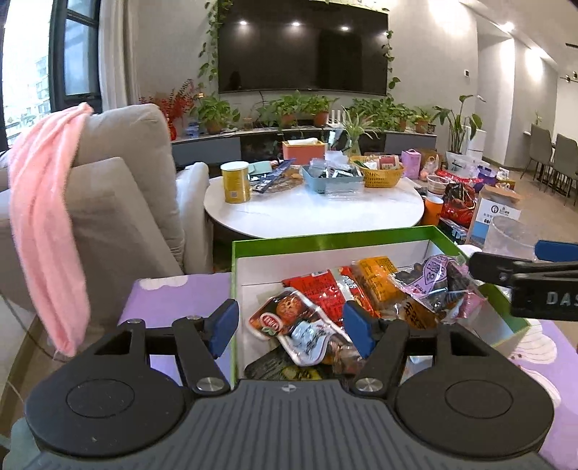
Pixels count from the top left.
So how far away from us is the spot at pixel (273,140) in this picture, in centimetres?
~214.4 centimetres

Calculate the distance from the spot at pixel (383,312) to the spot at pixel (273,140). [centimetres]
~210.9 centimetres

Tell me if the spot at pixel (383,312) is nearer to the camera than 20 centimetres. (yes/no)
no

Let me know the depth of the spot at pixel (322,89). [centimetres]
~214.4 centimetres

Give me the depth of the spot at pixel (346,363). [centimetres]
~21.0 centimetres

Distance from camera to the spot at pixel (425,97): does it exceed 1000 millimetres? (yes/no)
yes

